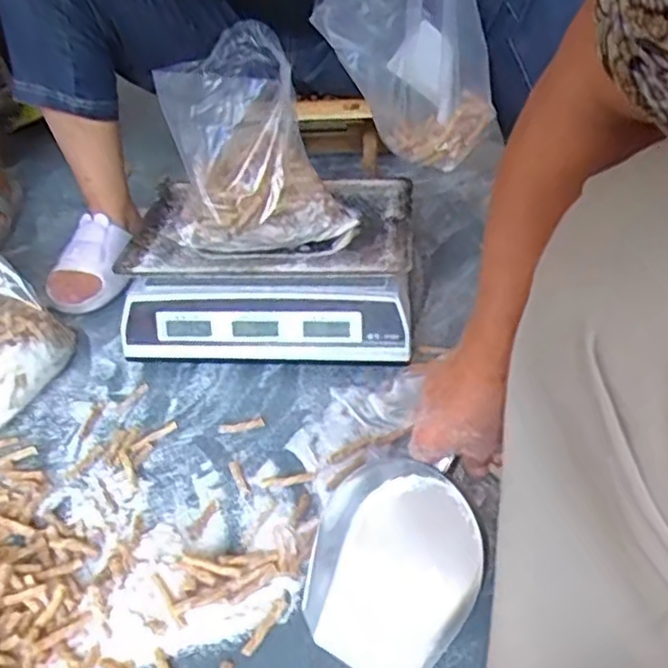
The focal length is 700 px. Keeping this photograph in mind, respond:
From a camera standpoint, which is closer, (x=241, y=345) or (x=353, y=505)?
(x=353, y=505)

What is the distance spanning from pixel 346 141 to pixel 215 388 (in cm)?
61.1

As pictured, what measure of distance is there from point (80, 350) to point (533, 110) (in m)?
0.689

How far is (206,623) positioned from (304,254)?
1.382ft

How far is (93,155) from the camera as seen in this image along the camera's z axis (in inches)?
41.41

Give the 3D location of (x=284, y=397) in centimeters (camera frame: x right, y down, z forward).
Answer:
(-5.8, 7.4, 81.4)

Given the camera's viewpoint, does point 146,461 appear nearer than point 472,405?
No

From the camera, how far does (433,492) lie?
0.567 metres

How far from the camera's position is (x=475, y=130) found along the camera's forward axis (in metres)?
0.814

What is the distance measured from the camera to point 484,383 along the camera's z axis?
46.0 cm

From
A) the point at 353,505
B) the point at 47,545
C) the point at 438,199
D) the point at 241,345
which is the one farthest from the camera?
the point at 438,199

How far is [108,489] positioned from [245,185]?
1.166 feet

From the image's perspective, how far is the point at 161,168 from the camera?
53.29 inches

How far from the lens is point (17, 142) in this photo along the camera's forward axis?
4.323 ft

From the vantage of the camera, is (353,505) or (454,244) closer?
(353,505)

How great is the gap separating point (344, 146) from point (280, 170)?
545 mm

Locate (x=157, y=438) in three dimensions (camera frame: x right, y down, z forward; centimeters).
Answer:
(-19.3, 11.4, 76.4)

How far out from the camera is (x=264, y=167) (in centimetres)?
75.2

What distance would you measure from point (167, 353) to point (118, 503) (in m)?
0.212

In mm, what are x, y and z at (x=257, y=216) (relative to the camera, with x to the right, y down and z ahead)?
(-83, -127, 765)

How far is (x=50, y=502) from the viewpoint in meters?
0.702

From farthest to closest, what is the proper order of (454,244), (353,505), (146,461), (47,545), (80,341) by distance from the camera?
(454,244), (80,341), (146,461), (47,545), (353,505)

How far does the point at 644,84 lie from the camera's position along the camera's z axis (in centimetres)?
31.2
